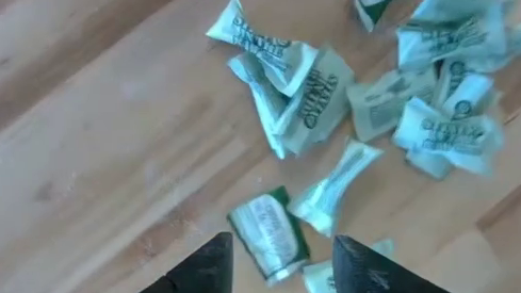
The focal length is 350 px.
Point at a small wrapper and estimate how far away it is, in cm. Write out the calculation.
Pixel: (266, 227)
Edge pixels: (254, 198), (293, 272)
Size in pixels = √((293 - 254)² + (272 - 198)²) = 84 px
True size ≈ 5.1 cm
Distance = focal length · true size / size in pixels = 350 · 5.1 / 84 = 21.2 cm
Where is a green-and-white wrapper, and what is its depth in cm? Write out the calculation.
Pixel: (313, 207)
Edge pixels: (308, 223), (357, 142)
Size in pixels = √((357 - 308)² + (223 - 142)²) = 95 px
True size ≈ 5.5 cm
Distance = focal length · true size / size in pixels = 350 · 5.5 / 95 = 20.3 cm
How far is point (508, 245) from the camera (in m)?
0.23
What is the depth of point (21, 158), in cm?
18.3
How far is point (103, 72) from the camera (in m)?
0.18
